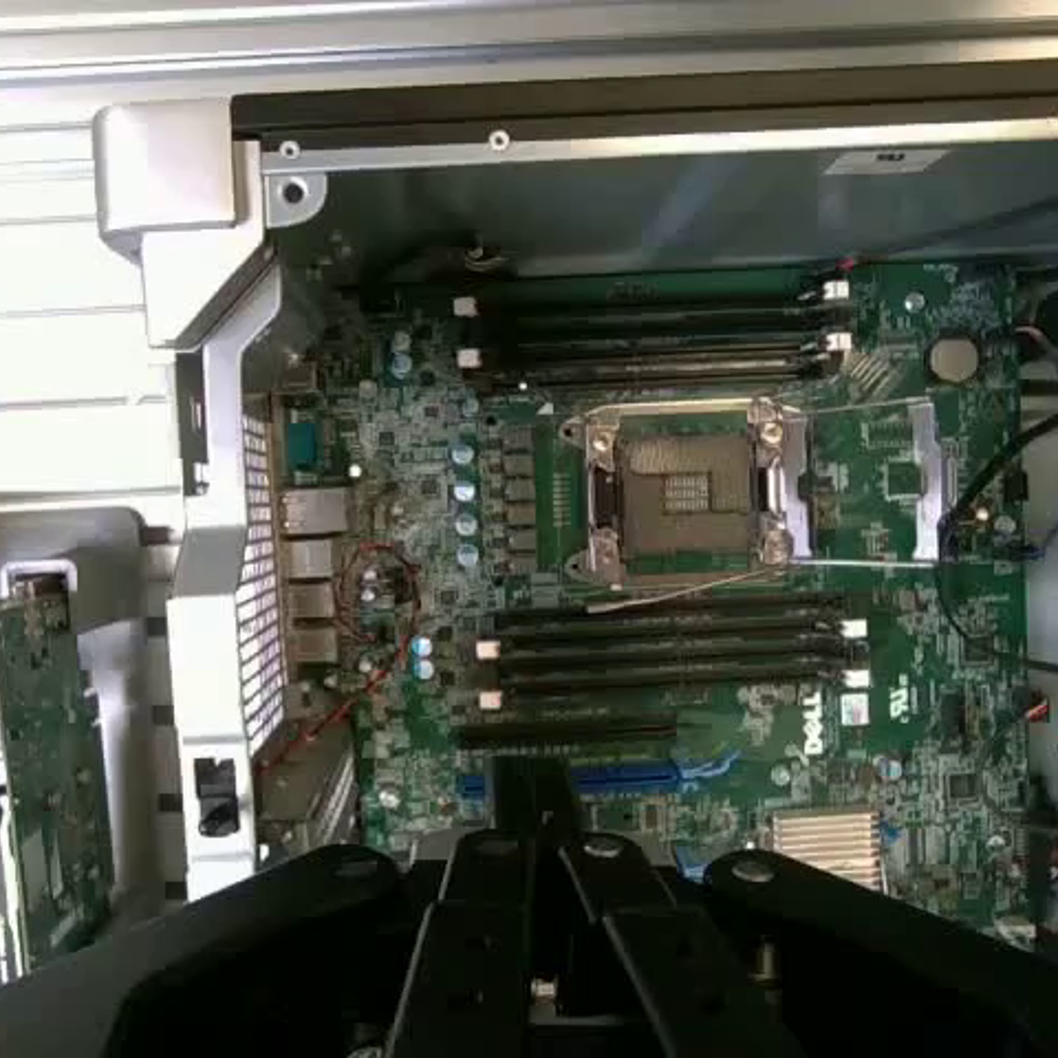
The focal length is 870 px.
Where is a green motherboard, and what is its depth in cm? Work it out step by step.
Location: (790, 704)
Edges: (337, 613), (934, 601)
Size in the image = √((934 - 337)² + (613 - 601)²) = 597 px
Actual size ≈ 25.1 cm
Depth = focal length · actual size / size in the image = 870 · 25.1 / 597 = 36.6 cm
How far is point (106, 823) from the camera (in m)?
0.365
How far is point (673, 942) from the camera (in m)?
0.084
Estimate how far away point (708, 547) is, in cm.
35.9
